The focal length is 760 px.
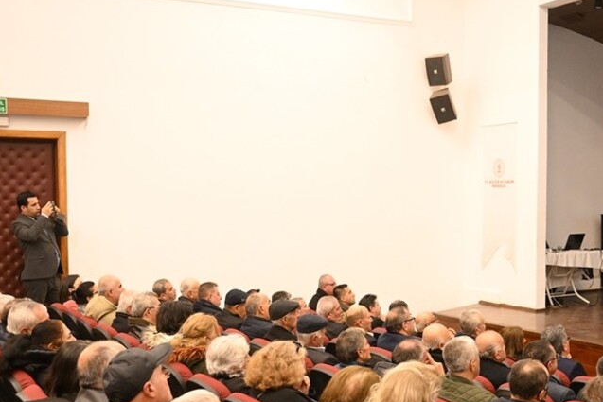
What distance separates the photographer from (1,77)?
8243mm

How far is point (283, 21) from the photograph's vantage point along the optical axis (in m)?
9.59

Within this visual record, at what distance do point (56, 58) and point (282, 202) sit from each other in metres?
2.94

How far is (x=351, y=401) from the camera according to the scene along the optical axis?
3051mm

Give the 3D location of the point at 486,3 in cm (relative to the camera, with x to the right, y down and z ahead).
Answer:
(251, -268, 1020)

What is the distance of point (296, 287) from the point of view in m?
9.55

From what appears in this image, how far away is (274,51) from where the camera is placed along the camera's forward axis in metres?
9.52

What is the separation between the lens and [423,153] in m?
10.4

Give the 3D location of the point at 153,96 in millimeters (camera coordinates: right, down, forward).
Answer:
(-1619, -1153, 8893)

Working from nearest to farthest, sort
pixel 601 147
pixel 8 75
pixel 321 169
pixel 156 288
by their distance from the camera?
pixel 156 288 < pixel 8 75 < pixel 321 169 < pixel 601 147

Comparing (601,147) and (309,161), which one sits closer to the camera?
(309,161)

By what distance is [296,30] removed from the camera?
379 inches

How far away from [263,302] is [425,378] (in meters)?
3.42

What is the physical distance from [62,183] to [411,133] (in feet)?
14.7

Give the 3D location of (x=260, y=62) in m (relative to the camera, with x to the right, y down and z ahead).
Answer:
(-0.46, -1.66, 9.45)

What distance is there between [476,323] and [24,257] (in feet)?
16.8

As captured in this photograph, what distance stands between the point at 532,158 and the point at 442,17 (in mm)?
2533

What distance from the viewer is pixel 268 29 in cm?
949

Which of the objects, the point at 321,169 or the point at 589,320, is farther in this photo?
the point at 321,169

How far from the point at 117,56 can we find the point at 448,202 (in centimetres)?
469

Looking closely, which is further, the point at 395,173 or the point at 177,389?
the point at 395,173

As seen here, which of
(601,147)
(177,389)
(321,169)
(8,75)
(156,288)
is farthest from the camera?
(601,147)

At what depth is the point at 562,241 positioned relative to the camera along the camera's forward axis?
1121cm
